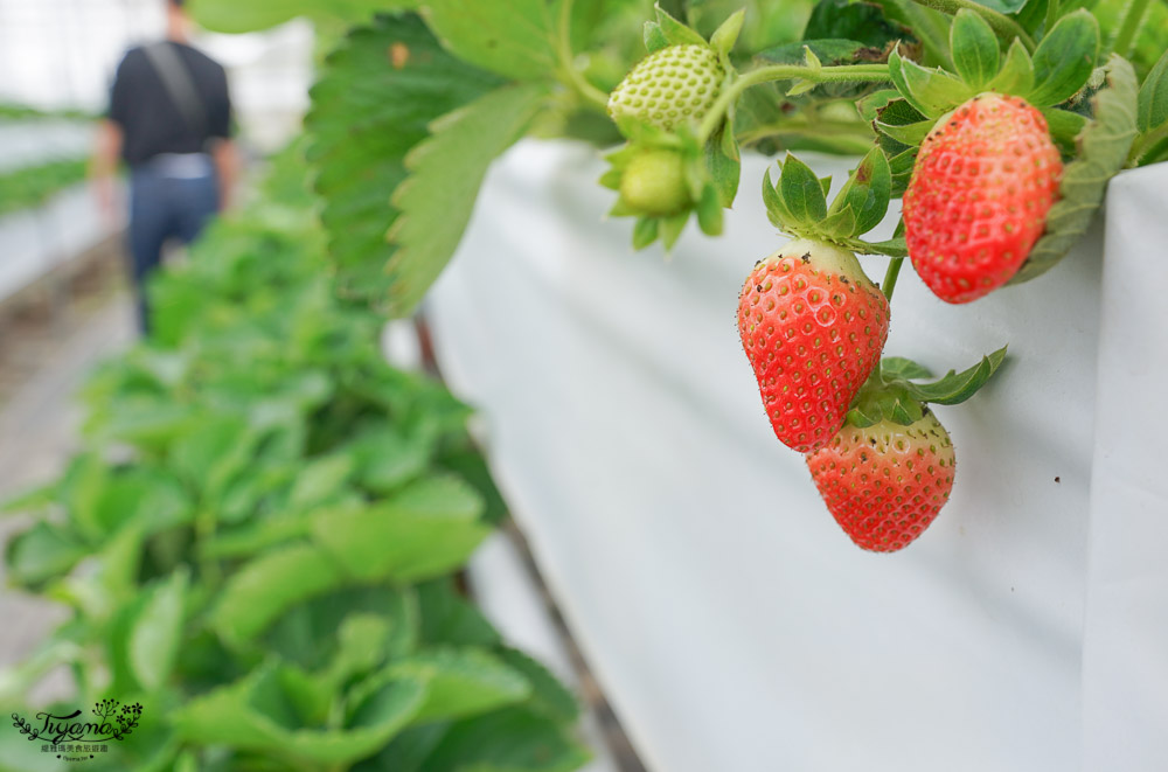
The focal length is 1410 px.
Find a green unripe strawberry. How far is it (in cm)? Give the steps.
Pixel: (669, 87)
Edge pixels: (609, 111), (721, 67)
Apparent span = √((721 − 609)² + (111 − 67)²) = 120 px
Physical span ≈ 2.6 cm
Distance from the camera = focal length × physical span / apparent span = 1410 × 2.6 / 120 = 30.6 cm
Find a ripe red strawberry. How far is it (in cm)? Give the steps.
Pixel: (979, 196)
Edge pixels: (944, 299), (1014, 98)
Apparent span = √((1014 − 944)² + (299 − 98)²) = 213 px
Physical span ≈ 3.7 cm
Distance from the camera = focal length × physical span / apparent span = 1410 × 3.7 / 213 = 24.5 cm
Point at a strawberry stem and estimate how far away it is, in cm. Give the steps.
Pixel: (788, 76)
Edge pixels: (702, 120), (887, 64)
Apparent span = √((887 − 702)² + (120 − 64)²) = 193 px
Physical span ≈ 4.0 cm
Distance from the camera = focal length × physical span / apparent span = 1410 × 4.0 / 193 = 29.2 cm
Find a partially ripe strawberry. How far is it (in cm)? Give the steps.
Pixel: (811, 336)
Edge pixels: (806, 451), (813, 241)
Apparent span = √((813 − 806)² + (451 − 241)²) = 210 px
Physical span ≈ 4.3 cm
Distance from the camera = focal length × physical span / apparent span = 1410 × 4.3 / 210 = 28.9 cm
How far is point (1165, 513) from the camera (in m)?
0.249
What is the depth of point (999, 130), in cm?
24.9
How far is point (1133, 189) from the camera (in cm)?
24.6
